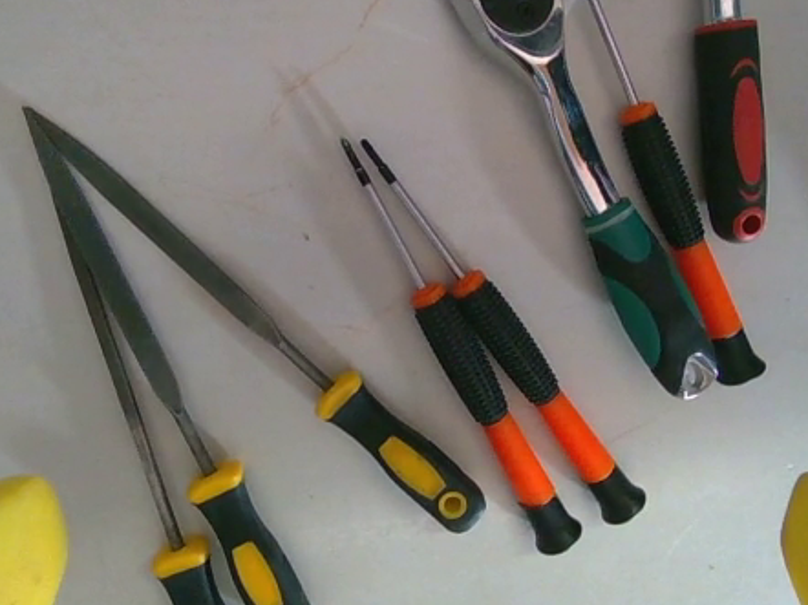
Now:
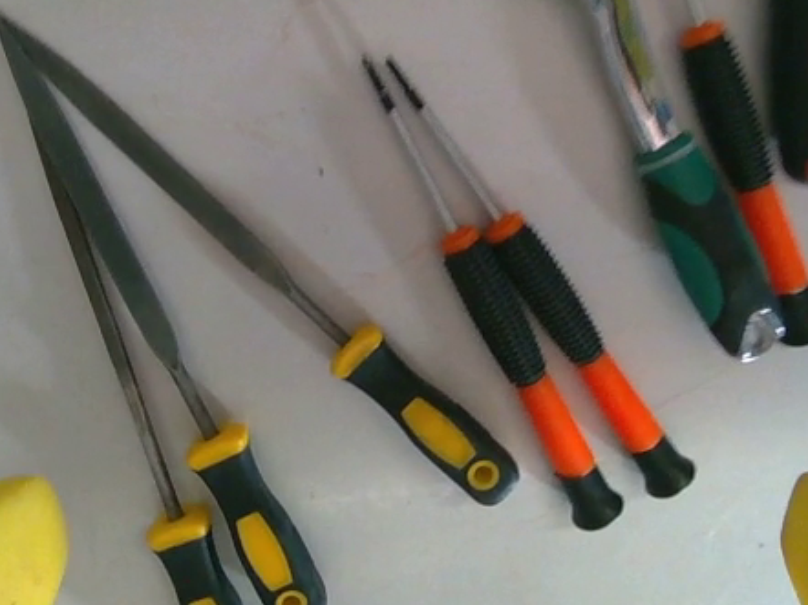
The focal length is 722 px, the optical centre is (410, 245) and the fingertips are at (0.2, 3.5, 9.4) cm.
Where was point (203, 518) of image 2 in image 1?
[202, 547]
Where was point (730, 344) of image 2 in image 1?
[670, 384]
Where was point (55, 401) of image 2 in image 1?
[69, 440]
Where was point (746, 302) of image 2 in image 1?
[683, 347]
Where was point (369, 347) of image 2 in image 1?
[349, 391]
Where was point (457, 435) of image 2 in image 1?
[429, 470]
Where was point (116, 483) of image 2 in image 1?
[123, 517]
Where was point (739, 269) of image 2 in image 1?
[676, 318]
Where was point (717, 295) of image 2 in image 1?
[656, 341]
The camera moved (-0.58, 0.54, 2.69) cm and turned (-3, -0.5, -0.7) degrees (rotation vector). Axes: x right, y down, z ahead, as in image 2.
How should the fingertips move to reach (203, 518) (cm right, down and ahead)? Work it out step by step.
Match in image 1: (202, 547)
Lens distortion: small, but the point shifts too little to triangulate reliably
Estimated depth: about 19.0 cm
Right of the camera = (x - centre x) * depth / focal length = (203 - 410) * 19.0 / 722 = -5.4 cm
Down from the camera = (y - centre y) * depth / focal length = (518 - 245) * 19.0 / 722 = 7.2 cm
Offset = (right, down, depth) - fingertips = (-5.4, 7.2, 19.0) - (0.2, 3.5, 9.4) = (-5.6, 3.7, 9.6) cm
Between the fingers? no
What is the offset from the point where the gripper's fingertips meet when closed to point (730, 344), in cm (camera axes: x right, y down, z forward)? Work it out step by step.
Match in image 1: (670, 384)
Lens distortion: small
Corrected for the turn = (670, 384) rotated by (3, 0.5, 0.7) degrees = (673, 349)
Parallax in x = 673 - 730 = -57 px
Pixels from centre = 673 - 410 = 263 px
Depth = (focal length * move right - pixels from centre * move ahead) / parallax = (722 * (-0.58) - 263 * 2.69) / (-57) = (-418.76 - 707.47) / (-57) = -1126.23 / (-57) = 19.8 cm
Right of the camera = (x - centre x) * depth / focal length = (730 - 410) * 19.8 / 722 = 8.8 cm
Down from the camera = (y - centre y) * depth / focal length = (344 - 245) * 19.8 / 722 = 2.7 cm
Offset = (right, down, depth) - fingertips = (8.8, 2.7, 19.8) - (0.2, 3.5, 9.4) = (8.6, -0.8, 10.4) cm
Between the fingers? no
